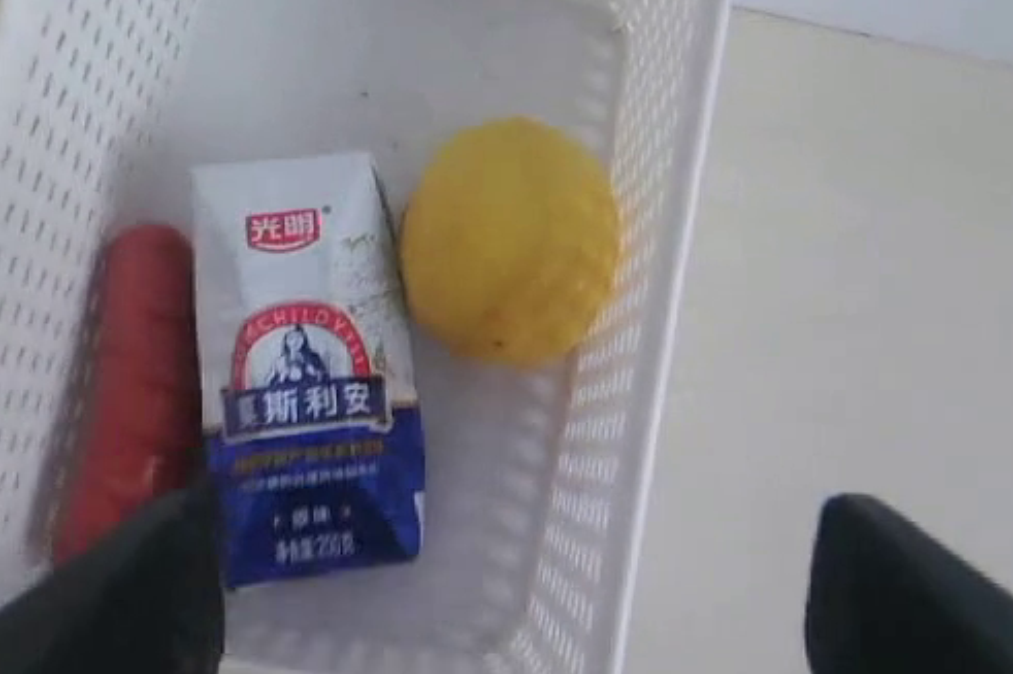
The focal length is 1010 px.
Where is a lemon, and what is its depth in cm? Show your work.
Location: (512, 219)
Edge pixels: (485, 359), (538, 124)
Size in pixels = sqrt((538 - 485)^2 + (359 - 124)^2) = 241 px
True size: about 6.1 cm
Depth = focal length * true size / size in pixels = 1010 * 6.1 / 241 = 25.6 cm
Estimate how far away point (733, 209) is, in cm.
29.9
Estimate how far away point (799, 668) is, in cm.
27.8
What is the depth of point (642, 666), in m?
0.28
